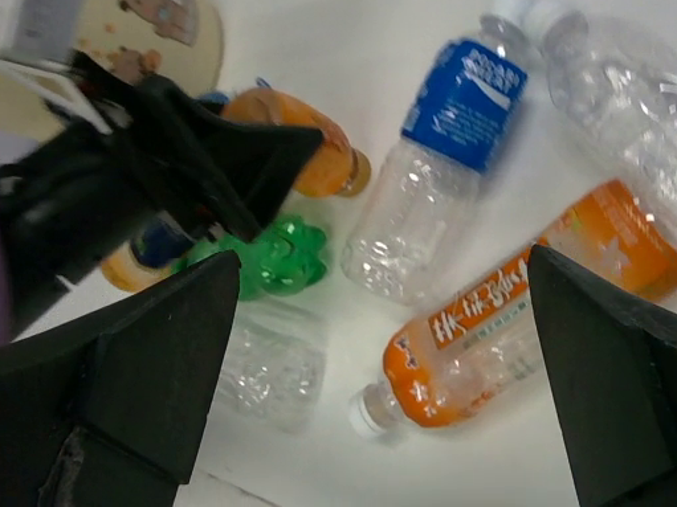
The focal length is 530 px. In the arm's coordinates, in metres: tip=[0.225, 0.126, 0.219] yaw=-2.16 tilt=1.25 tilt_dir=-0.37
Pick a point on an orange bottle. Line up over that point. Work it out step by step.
Orange bottle: at (461, 354)
Where the gripper would land: (577, 311)
Offset right in the image ≈ -0.048 m
Offset up in the image ≈ -0.024 m
Image right, in the arm's axes = (cos(yaw), sin(yaw)) = (cos(-2.16), sin(-2.16)) = (-0.556, -0.831)
Image up, in the arm's axes = (-sin(yaw), cos(yaw)) = (0.831, -0.556)
Move = offset right × image right + offset up × image up = -0.048 × (-0.556, -0.831) + (-0.024) × (0.831, -0.556) = (0.007, 0.053) m
Goal = tip + move = (0.225, 0.126) + (0.007, 0.053) = (0.232, 0.179) m
Distance to move = √(0.007² + 0.053²) = 0.053 m
Already lined up (within 0.02 m)? 0.053 ≥ 0.02, so no
